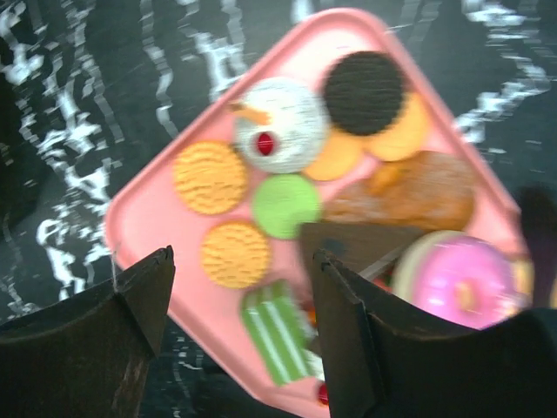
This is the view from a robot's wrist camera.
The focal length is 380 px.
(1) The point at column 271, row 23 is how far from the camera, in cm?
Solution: 22.3 cm
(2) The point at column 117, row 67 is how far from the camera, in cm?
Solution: 23.0 cm
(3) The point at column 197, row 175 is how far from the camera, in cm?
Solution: 23.5 cm
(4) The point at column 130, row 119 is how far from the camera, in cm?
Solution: 23.9 cm
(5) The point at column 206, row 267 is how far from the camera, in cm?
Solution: 25.2 cm
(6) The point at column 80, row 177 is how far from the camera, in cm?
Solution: 24.9 cm
